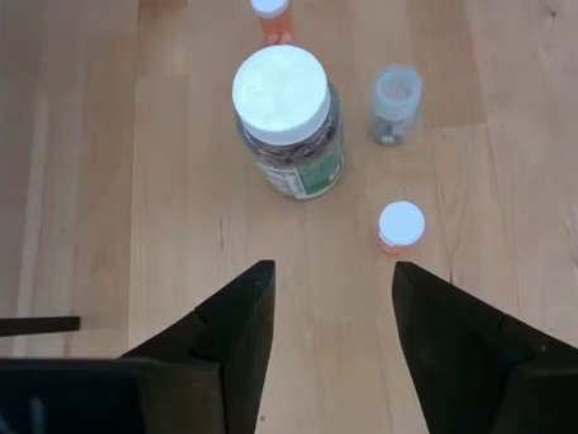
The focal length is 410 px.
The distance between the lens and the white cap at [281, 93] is 21.0 cm.
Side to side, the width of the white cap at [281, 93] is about 4.9 cm.
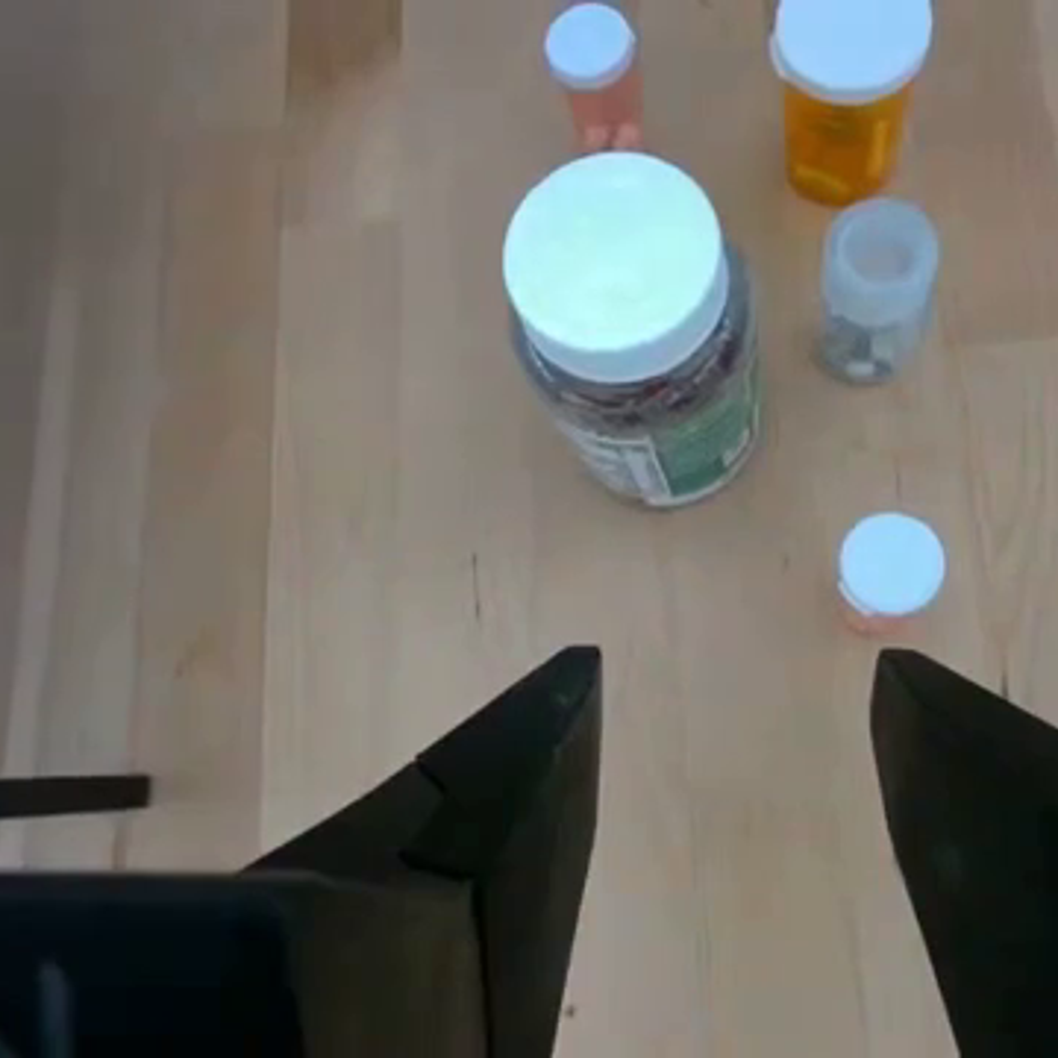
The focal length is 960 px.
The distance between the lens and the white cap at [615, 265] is 21.0 cm.
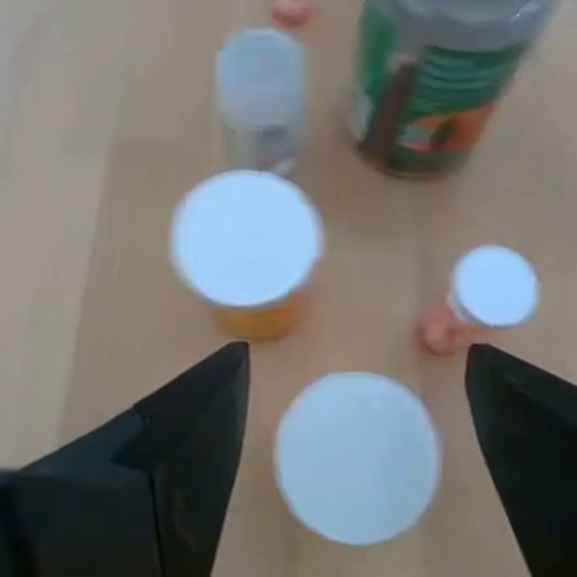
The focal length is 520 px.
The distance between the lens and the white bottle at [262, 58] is 18.4 cm.
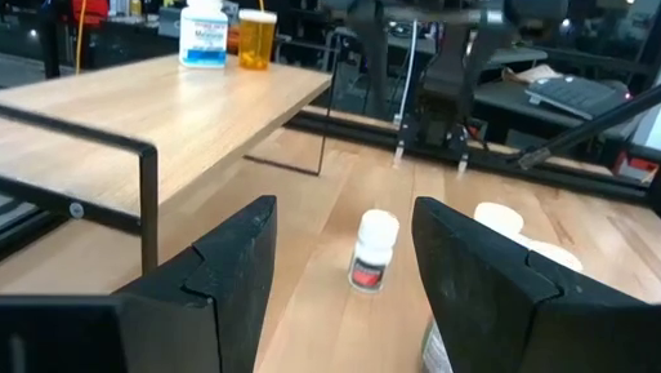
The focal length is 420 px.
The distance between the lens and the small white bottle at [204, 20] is 47.3 cm.
